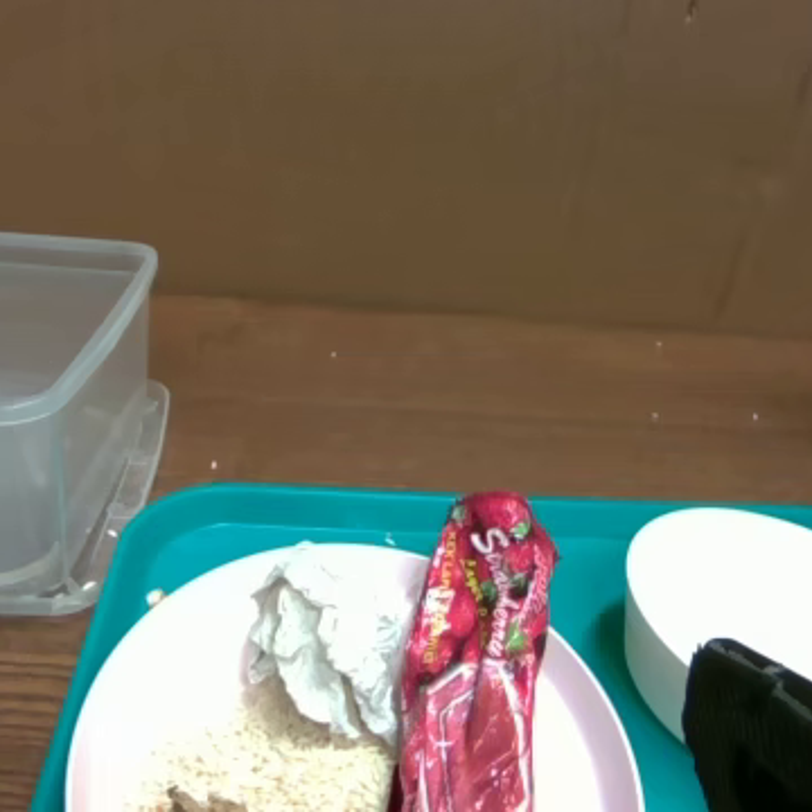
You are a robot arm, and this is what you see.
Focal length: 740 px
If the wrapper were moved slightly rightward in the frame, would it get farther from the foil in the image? Yes.
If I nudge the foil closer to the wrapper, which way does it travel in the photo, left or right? Right.
